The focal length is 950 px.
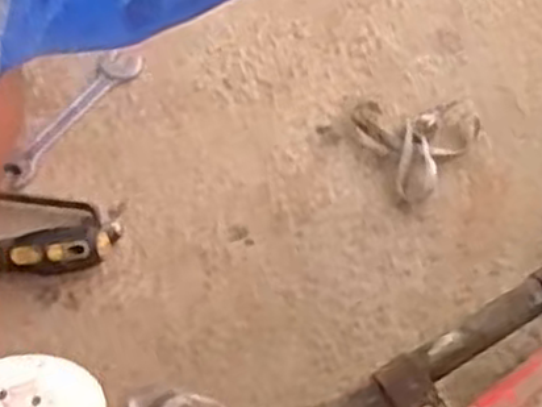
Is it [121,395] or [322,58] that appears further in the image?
[322,58]

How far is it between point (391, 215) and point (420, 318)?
0.086m

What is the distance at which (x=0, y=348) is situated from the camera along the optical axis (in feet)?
2.359

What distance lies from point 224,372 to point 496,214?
0.239m

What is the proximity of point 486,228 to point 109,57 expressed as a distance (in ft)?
1.134

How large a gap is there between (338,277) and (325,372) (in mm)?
72

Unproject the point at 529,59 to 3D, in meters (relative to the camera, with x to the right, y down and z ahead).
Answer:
(0.226, -0.126, 0.805)

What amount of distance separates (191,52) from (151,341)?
10.15 inches

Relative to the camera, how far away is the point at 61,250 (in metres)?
0.718

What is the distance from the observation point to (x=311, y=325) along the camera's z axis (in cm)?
70.8

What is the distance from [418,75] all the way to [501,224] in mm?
159

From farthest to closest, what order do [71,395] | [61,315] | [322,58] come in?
[322,58], [61,315], [71,395]

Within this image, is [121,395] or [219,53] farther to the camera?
[219,53]

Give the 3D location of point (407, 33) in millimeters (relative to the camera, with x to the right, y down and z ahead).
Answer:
(120, -150, 826)

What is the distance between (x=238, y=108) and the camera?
807mm

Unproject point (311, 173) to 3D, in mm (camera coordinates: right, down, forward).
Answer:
(33, -24, 765)

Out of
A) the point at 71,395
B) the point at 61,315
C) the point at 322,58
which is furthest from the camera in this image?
the point at 322,58

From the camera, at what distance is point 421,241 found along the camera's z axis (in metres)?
0.728

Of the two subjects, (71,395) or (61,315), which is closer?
(71,395)

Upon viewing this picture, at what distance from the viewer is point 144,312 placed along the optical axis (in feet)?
2.378

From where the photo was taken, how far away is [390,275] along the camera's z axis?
71.8 cm

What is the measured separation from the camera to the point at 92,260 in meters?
0.740

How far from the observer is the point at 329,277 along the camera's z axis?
72.3cm
